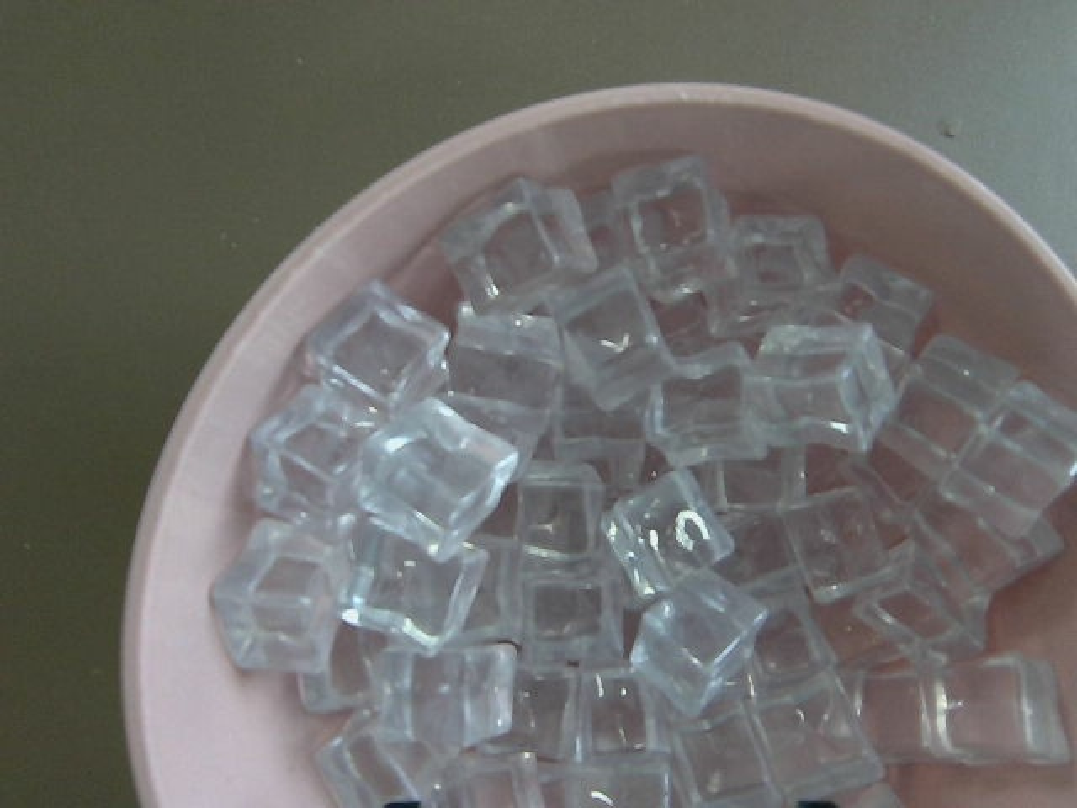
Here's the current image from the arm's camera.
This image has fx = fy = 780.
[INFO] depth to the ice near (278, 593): 16 centimetres
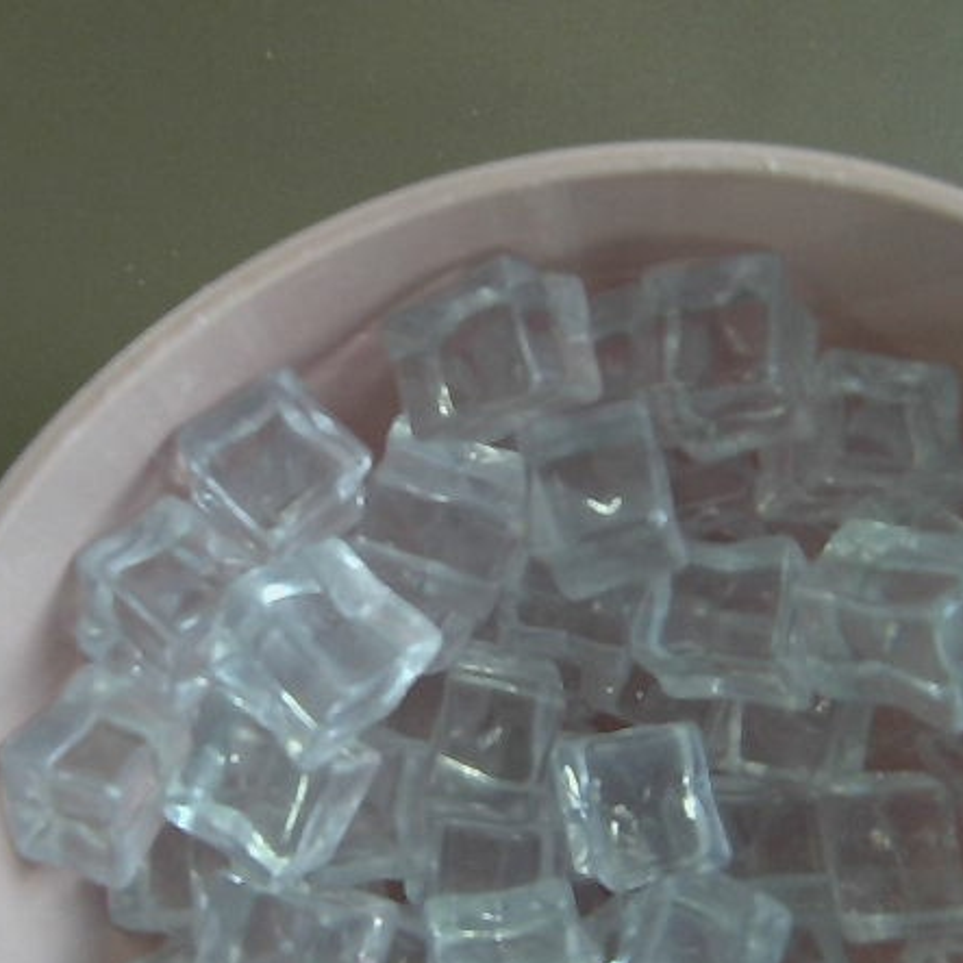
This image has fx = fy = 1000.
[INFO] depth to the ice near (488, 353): 15 centimetres
